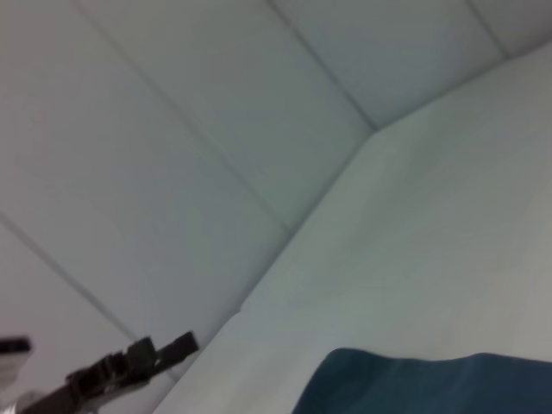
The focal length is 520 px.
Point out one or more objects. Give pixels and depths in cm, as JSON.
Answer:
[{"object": "blue shirt", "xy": [423, 383], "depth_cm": 44.7}]

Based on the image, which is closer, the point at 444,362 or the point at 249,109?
the point at 444,362

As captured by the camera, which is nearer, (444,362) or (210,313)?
(444,362)

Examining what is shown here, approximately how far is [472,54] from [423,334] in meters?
0.685

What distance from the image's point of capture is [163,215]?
96.5 centimetres

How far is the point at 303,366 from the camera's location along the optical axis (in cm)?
63.2

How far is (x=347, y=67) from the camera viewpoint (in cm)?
119.0

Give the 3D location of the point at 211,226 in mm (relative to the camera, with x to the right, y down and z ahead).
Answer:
(-134, 33, 1015)

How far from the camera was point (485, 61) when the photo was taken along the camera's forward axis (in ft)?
3.271

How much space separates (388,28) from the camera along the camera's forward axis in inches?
41.66

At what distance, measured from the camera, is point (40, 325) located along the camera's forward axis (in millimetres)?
822

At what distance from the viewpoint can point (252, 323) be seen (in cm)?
87.7

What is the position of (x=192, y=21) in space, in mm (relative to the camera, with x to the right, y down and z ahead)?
(-177, -377, 1057)

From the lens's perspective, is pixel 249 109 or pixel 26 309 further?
pixel 249 109

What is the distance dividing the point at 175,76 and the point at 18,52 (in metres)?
0.273

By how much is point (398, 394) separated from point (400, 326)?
98mm

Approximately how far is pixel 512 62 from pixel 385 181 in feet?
1.016

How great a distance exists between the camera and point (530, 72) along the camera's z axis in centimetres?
83.8
